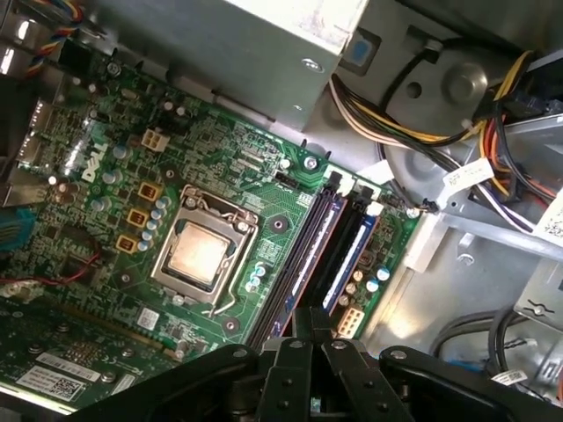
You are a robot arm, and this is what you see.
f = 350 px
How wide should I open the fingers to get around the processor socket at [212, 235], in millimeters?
Around 51 millimeters.

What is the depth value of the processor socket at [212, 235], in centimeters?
Around 21.7 centimeters.

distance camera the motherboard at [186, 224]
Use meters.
Around 0.217 meters.

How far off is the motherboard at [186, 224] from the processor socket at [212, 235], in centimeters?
Around 1.7 centimeters.

